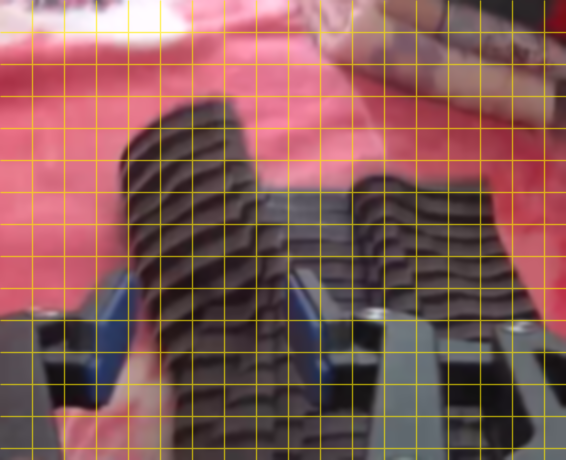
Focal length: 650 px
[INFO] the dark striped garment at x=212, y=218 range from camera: 9.4 inches.
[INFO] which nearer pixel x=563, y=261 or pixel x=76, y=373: Pixel x=76, y=373.
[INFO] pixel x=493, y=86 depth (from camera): 17.8 inches.
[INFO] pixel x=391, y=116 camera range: 16.0 inches.
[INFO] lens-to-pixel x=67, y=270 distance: 9.0 inches.
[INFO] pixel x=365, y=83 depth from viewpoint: 16.8 inches.
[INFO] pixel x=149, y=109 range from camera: 12.2 inches.
